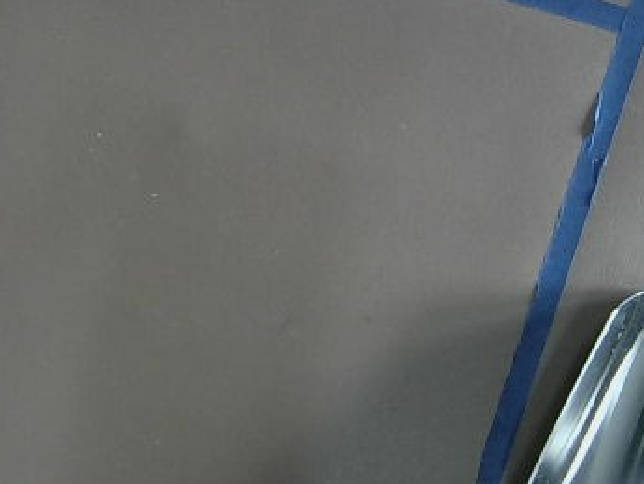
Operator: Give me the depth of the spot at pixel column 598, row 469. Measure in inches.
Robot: 12.4
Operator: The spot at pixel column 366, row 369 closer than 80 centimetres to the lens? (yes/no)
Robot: yes
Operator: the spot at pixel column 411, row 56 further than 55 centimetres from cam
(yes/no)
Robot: no
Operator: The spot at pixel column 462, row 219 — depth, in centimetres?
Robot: 33.2
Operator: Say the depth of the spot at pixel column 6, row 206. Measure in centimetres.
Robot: 34.3
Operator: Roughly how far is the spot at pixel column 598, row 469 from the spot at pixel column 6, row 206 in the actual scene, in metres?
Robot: 0.246
